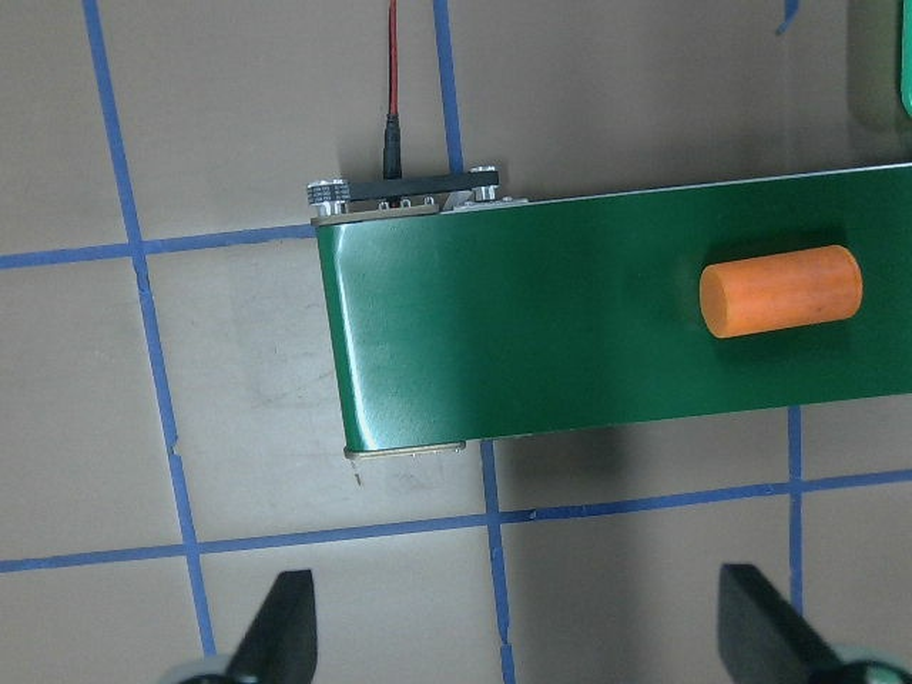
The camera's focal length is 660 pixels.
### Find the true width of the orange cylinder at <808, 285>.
4.4 cm

